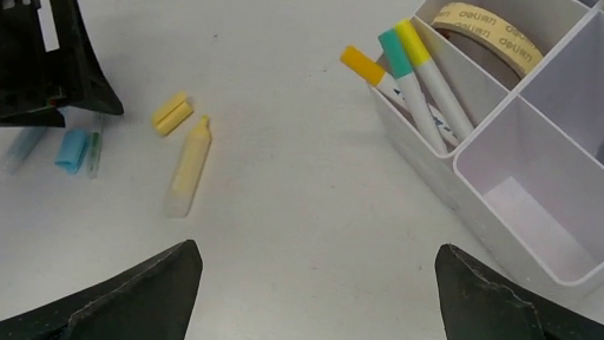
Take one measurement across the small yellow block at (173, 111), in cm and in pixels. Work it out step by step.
Physical span ≈ 4.1 cm
Endpoints: (154, 129), (186, 101)
Apparent span = √((186 − 154)² + (129 − 101)²) = 43 px
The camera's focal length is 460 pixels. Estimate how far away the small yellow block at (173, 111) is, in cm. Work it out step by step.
Depth = focal length × physical span / apparent span = 460 × 4.1 / 43 = 43.9 cm
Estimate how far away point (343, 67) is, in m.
0.424
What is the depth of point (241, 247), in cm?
36.9
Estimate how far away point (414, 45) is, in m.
0.296
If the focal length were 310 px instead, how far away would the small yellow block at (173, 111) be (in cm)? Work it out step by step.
Depth = focal length × physical span / apparent span = 310 × 4.1 / 43 = 29.6 cm
